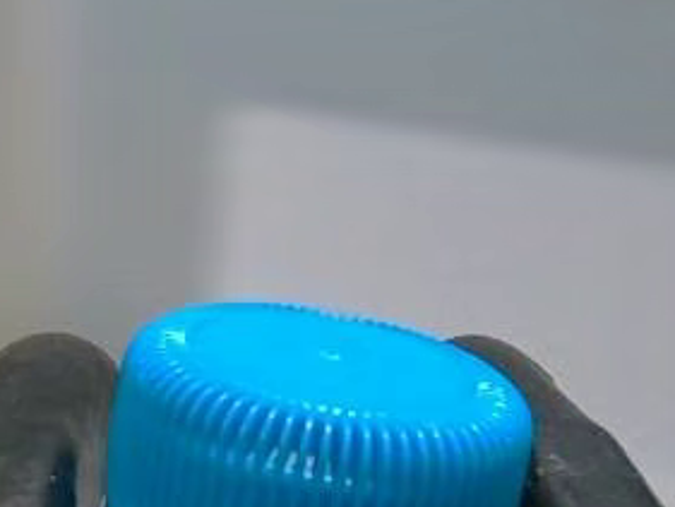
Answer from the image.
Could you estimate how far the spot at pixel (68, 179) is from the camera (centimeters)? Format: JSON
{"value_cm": 29.9}

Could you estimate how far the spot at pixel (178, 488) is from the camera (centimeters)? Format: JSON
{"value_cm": 6.2}

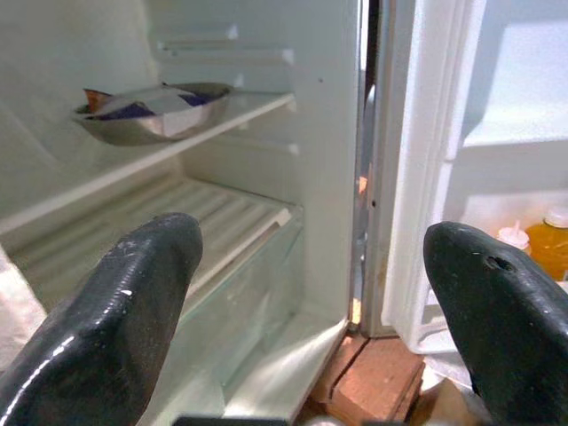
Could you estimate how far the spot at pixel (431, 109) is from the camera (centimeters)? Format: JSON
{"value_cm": 38.2}

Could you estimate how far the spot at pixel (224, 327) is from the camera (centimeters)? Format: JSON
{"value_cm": 47.9}

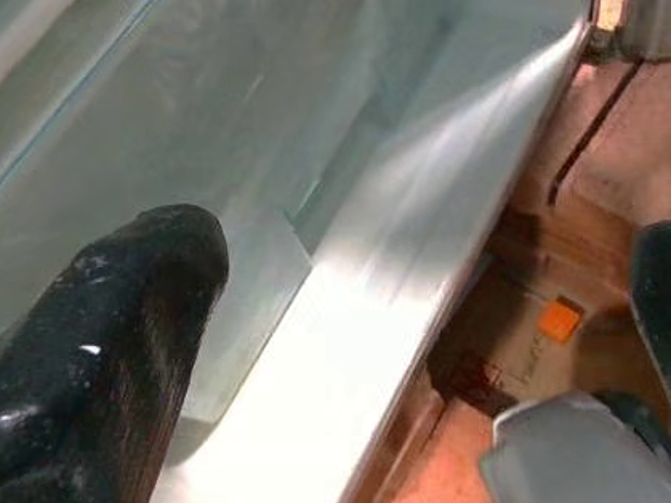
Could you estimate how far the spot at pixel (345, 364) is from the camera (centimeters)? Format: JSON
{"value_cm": 36.8}

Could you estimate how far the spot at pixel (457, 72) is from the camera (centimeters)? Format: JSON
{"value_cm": 43.0}

